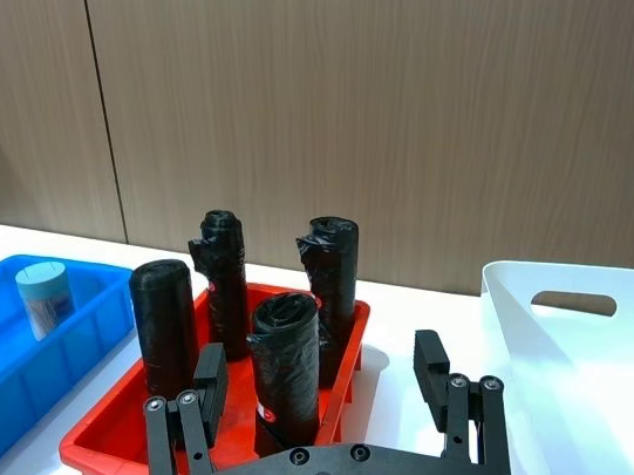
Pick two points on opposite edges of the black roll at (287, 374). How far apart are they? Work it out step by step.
Physical span ~ 4.2 cm
Edge pixels: (254, 374), (318, 374)
Span in pixels = 318 - 254 = 64 px
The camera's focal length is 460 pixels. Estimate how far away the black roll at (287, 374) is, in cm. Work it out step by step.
Distance from the camera = focal length * physical span / span in pixels = 460 * 4.2 / 64 = 30.2 cm
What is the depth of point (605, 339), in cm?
45.8
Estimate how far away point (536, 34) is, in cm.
48.4
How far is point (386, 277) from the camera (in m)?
0.647
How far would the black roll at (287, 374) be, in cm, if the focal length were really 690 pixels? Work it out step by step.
Distance from the camera = focal length * physical span / span in pixels = 690 * 4.2 / 64 = 45.3 cm
